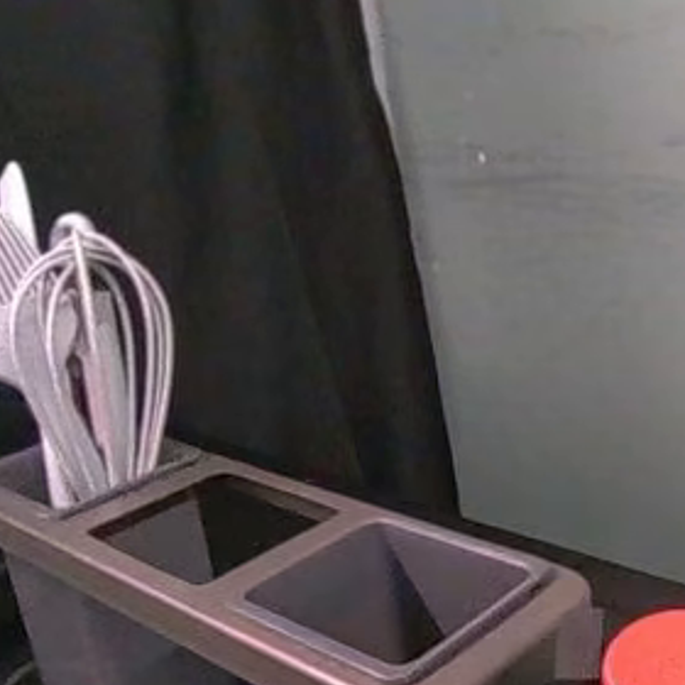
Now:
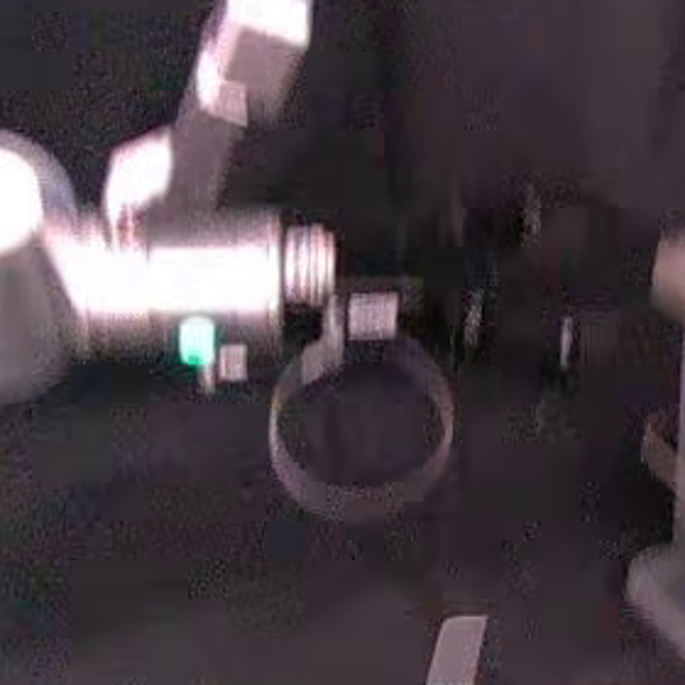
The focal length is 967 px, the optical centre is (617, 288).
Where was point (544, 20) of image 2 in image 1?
hidden
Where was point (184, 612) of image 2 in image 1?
out of view
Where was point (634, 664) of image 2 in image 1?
out of view
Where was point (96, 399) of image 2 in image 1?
out of view
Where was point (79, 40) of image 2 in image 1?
out of view
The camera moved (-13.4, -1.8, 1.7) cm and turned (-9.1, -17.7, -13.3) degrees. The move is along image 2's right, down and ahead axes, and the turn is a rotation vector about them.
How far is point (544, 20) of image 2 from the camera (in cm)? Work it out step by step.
Match in image 1: hidden, so can't triangulate
Depth by eye ≈ 88.0 cm
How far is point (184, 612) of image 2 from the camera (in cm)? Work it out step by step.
Match in image 1: out of view, so can't triangulate
Depth by eye ≈ 40.4 cm
